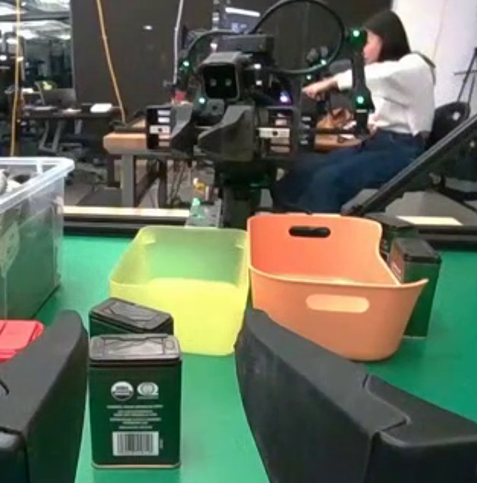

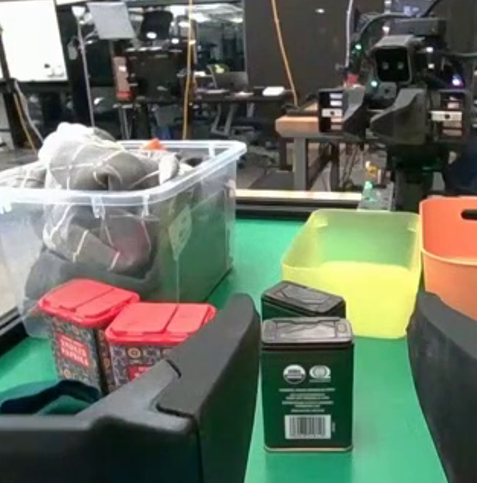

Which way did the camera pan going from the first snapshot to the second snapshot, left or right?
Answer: left
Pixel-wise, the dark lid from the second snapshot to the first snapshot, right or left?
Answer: left
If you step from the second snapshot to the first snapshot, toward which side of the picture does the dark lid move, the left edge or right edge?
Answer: left edge
